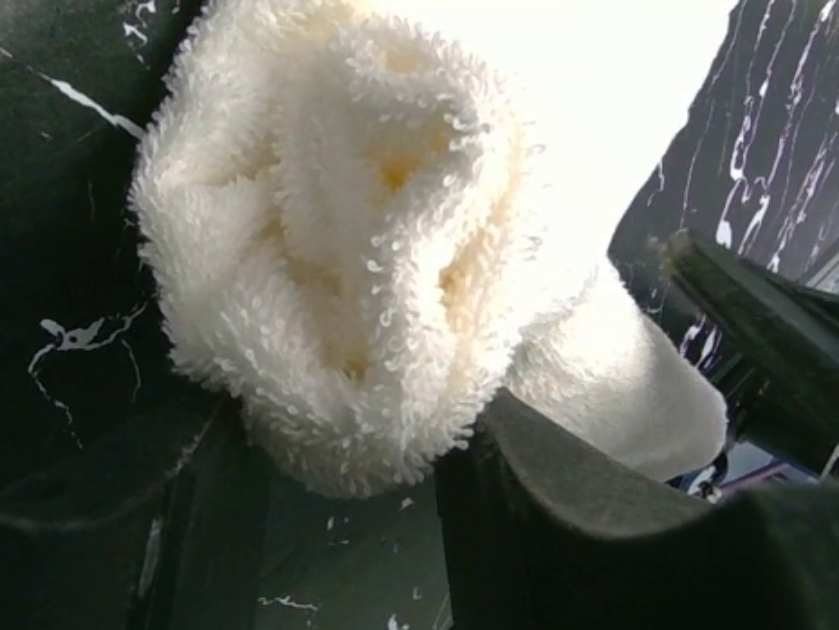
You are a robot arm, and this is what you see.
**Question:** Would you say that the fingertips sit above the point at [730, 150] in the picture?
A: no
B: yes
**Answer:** A

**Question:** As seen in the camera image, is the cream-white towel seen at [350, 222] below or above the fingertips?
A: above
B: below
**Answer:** A

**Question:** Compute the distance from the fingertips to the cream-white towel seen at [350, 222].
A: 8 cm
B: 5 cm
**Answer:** B

